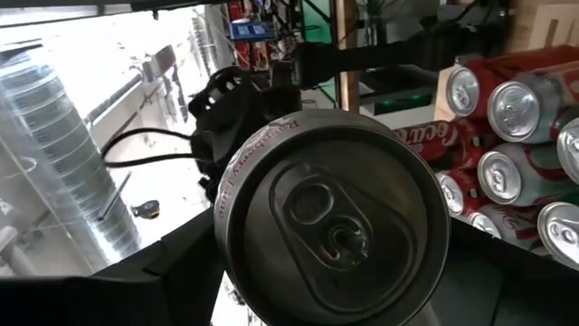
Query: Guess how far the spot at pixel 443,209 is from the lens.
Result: About 3.0 in
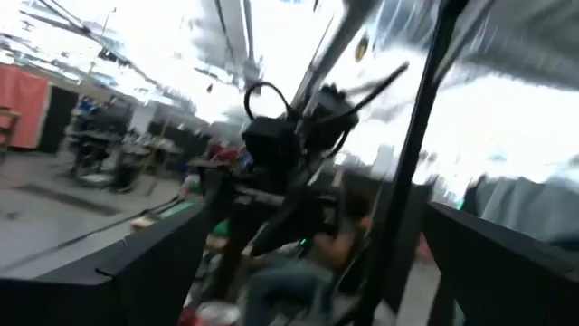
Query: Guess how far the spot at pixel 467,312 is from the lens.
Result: About 3.3 in
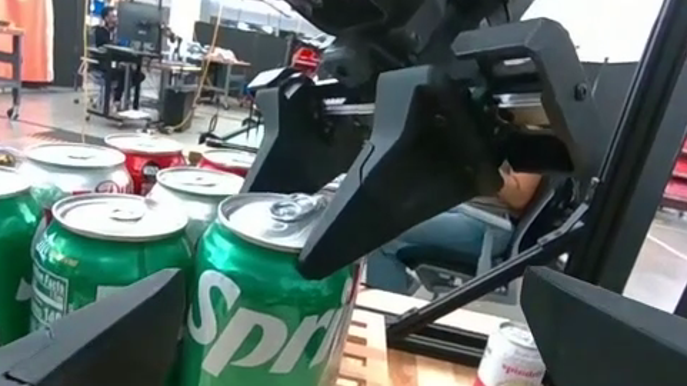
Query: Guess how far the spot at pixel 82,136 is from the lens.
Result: About 180.3 in
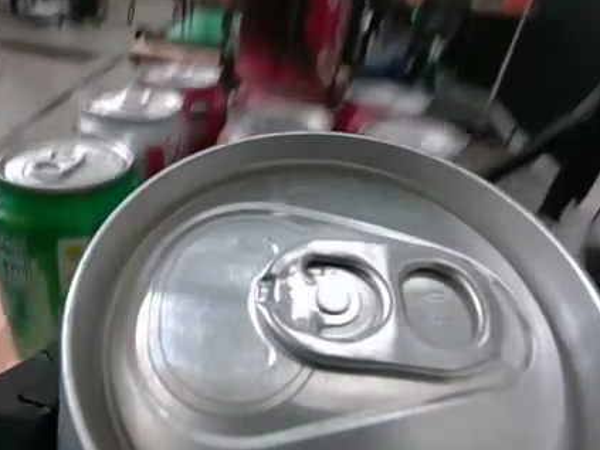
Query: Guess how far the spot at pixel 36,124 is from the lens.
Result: About 114.5 in
